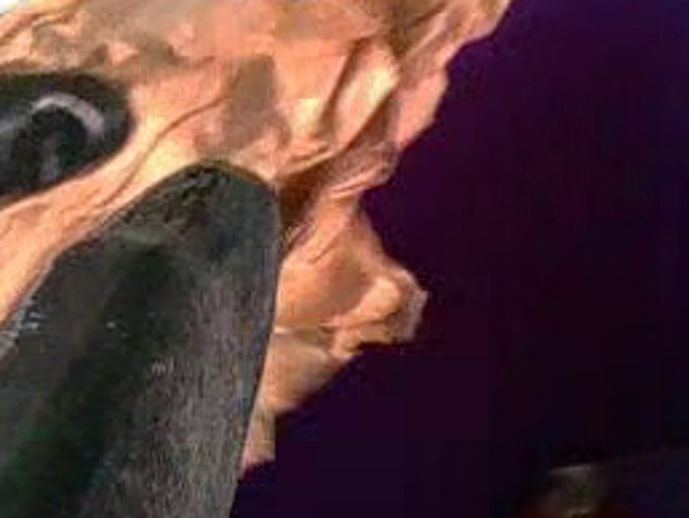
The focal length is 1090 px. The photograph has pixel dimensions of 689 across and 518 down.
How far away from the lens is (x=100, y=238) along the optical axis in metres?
0.08

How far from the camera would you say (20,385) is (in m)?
0.07

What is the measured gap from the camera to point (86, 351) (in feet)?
0.23

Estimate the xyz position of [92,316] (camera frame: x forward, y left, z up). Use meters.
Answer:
(0.073, 0.016, -0.003)

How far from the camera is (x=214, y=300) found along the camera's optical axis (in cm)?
8.2

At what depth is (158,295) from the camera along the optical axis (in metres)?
0.07

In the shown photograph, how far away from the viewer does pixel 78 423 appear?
6.7cm

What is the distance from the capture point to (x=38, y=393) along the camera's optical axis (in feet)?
0.22

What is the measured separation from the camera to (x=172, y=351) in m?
0.08

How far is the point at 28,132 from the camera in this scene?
0.673 feet

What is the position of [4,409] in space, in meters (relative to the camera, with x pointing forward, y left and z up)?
(0.067, 0.019, -0.008)
